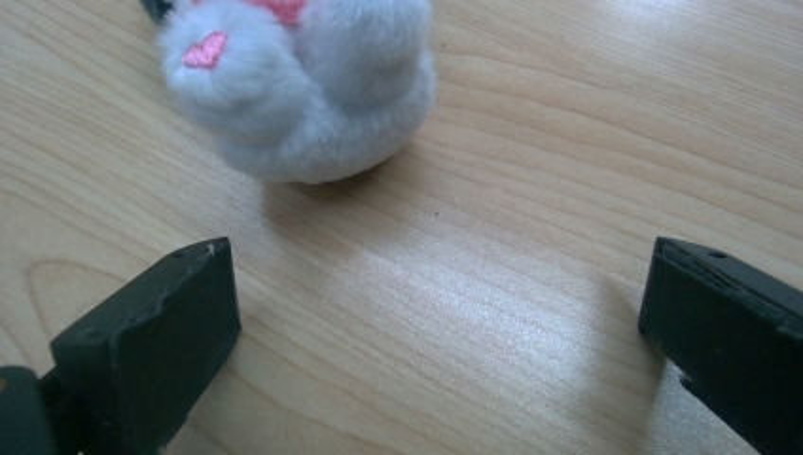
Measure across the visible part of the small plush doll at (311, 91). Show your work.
Actual size ≈ 5.3 cm
Edges: (173, 91), (434, 91)
Size in pixels = 434 − 173 = 261 px
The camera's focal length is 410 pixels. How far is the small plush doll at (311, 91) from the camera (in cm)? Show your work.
Distance from the camera = focal length × actual size / size in pixels = 410 × 5.3 / 261 = 8.3 cm
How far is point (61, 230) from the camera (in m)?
0.111
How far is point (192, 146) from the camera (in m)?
0.122
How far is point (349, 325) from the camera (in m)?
0.100
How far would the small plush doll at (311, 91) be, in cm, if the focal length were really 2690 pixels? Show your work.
Distance from the camera = focal length × actual size / size in pixels = 2690 × 5.3 / 261 = 54.6 cm
